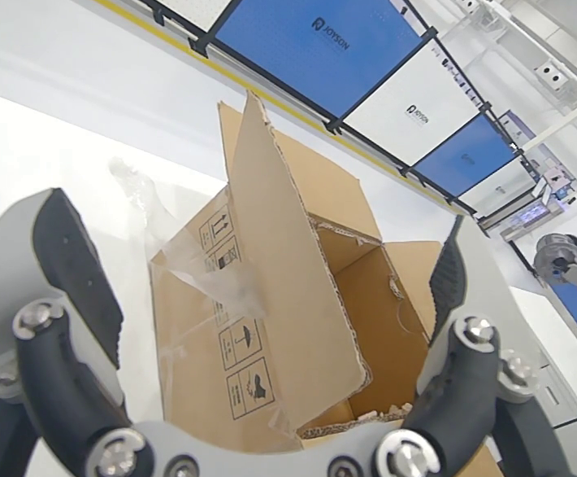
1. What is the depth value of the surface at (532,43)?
5.82 m.
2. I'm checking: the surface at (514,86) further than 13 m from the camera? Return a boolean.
False
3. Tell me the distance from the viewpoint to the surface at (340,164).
3.19 m.
